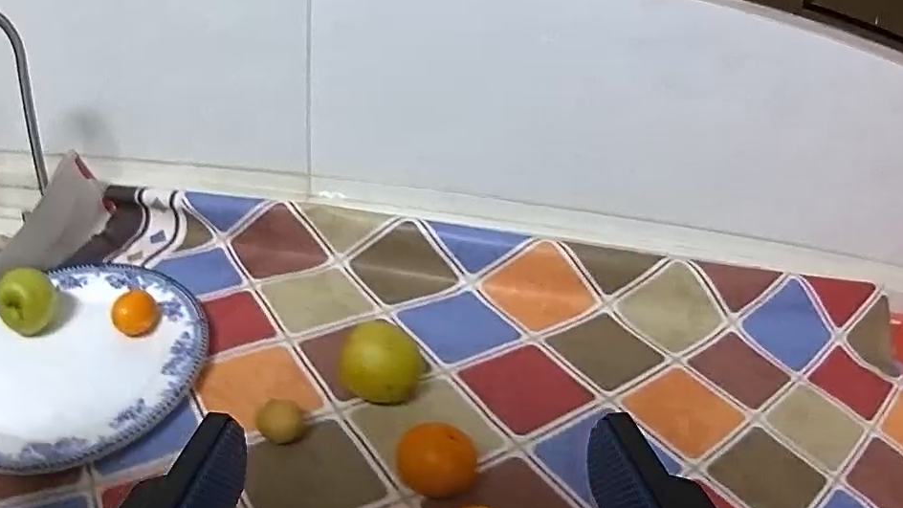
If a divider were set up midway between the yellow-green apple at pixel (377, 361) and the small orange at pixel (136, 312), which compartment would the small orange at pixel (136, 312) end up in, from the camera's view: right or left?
left
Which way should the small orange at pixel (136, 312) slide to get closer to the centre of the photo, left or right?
right
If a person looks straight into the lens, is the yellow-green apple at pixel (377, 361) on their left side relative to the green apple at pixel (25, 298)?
yes
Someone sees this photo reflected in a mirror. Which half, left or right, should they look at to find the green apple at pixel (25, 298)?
right
